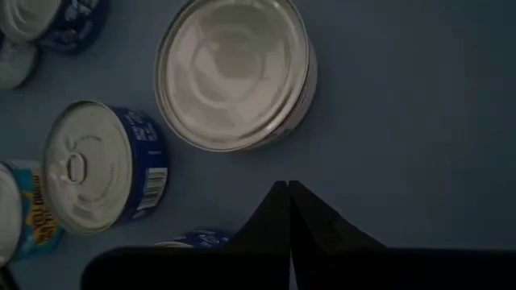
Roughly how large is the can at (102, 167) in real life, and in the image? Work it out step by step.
Actual span ~ 9.0 cm
Opposite edges: (43, 167), (168, 167)
Span in pixels = 168 - 43 = 125 px
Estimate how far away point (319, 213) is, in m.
0.075
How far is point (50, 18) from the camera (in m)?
0.186
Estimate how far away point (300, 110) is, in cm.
13.4
